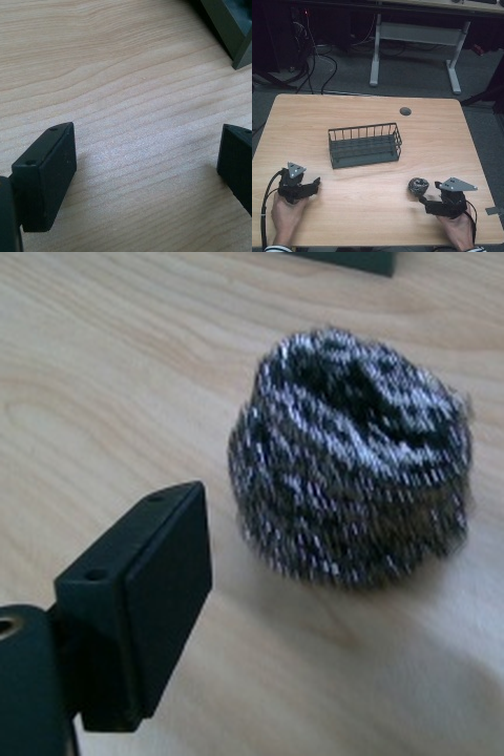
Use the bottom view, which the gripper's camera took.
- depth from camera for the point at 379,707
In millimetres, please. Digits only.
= 119
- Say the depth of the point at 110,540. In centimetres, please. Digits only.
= 8.0
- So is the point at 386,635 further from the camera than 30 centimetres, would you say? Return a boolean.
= false
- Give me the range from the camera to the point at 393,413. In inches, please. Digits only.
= 4.1
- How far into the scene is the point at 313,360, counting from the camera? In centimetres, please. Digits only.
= 11.0
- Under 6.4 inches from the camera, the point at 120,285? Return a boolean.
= false
